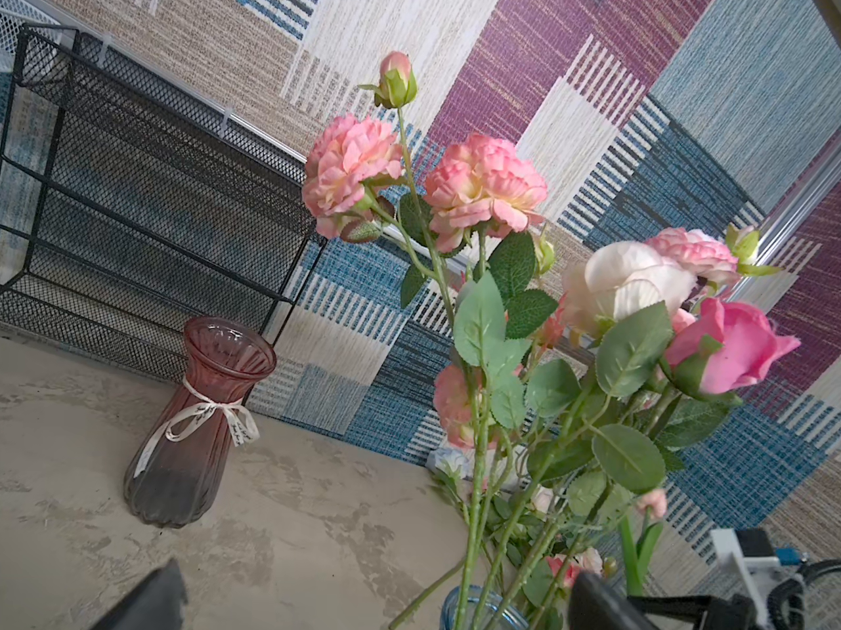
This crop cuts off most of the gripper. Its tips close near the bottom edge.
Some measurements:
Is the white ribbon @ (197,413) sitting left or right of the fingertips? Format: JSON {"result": "left"}
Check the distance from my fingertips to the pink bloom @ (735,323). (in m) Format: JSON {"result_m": 0.274}
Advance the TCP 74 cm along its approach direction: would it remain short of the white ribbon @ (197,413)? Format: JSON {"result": false}
